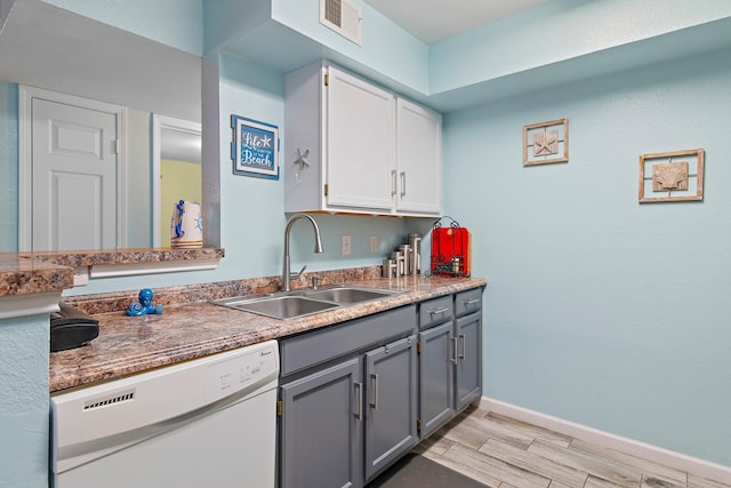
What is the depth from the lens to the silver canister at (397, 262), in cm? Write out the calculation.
Opposite edges: (398, 251), (398, 277)
Physical size parallel to the image plane: about 18.8 cm
Apparent size = 277 - 251 = 26 px
Focal length: about 380 px
Distance = focal length * physical size / apparent size = 380 * 18.8 / 26 = 274.8 cm
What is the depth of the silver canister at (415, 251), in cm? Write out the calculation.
Opposite edges: (415, 233), (415, 274)
Physical size parallel to the image plane: about 31.0 cm
Apparent size = 274 - 233 = 41 px
Distance = focal length * physical size / apparent size = 380 * 31.0 / 41 = 287.3 cm
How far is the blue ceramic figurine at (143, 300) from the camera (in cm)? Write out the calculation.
Opposite edges: (126, 309), (163, 309)
Physical size parallel to the image plane: about 14.4 cm
Apparent size = 163 - 126 = 37 px
Distance = focal length * physical size / apparent size = 380 * 14.4 / 37 = 147.9 cm
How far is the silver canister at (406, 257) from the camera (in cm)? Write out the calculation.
Opposite edges: (406, 243), (407, 275)
Physical size parallel to the image plane: about 23.2 cm
Apparent size = sqrt((407 - 406)^2 + (275 - 243)^2) = 32 px
Distance = focal length * physical size / apparent size = 380 * 23.2 / 32 = 275.5 cm
